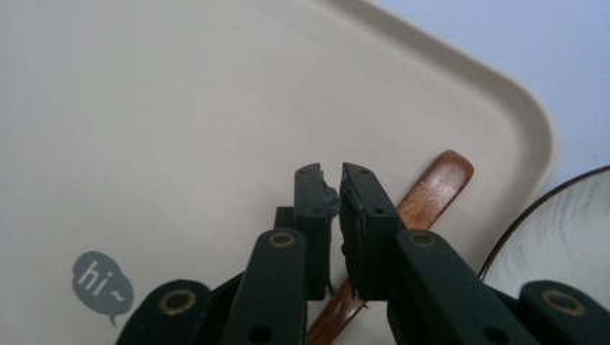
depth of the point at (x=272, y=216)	13.6 cm
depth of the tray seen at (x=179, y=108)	15.8 cm
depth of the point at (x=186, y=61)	16.8 cm
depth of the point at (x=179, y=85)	16.3 cm
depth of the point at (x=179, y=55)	17.0 cm
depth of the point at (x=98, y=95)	16.3 cm
